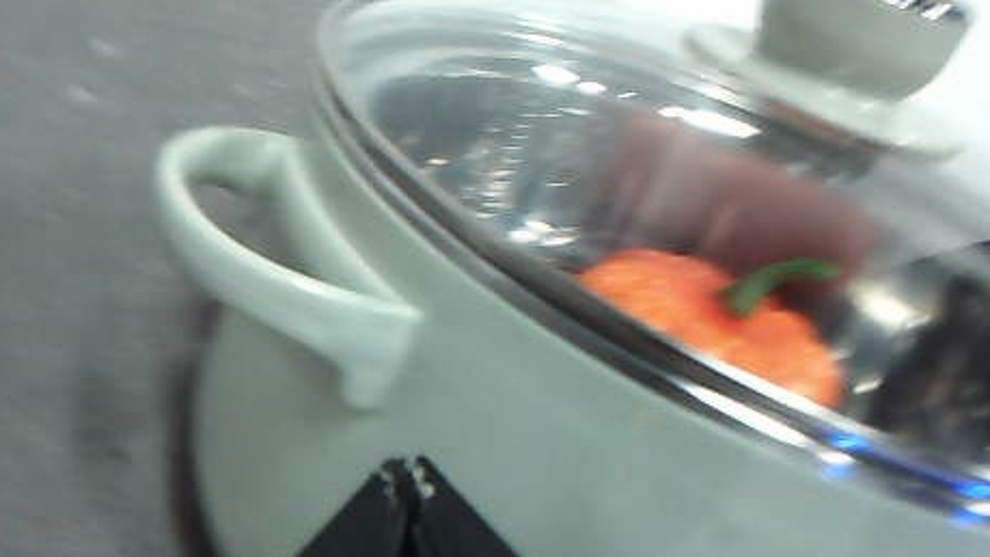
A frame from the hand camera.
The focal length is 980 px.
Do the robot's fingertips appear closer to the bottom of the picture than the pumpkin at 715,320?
yes
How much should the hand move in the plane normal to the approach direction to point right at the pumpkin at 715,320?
8.8 cm right, 3.3 cm down
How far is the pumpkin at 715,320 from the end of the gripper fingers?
17.1 cm
